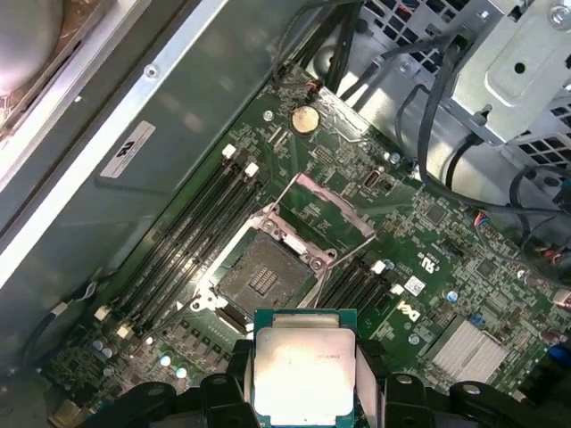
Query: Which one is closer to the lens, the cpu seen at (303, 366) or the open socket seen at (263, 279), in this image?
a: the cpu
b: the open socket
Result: a
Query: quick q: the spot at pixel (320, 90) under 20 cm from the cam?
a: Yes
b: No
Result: b
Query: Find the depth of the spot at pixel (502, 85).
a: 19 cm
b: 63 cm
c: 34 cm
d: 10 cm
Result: a
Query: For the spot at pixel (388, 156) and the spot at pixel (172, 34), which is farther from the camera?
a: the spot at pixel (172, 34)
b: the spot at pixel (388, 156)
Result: b
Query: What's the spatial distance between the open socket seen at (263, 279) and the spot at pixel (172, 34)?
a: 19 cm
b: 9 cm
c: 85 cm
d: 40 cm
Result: a
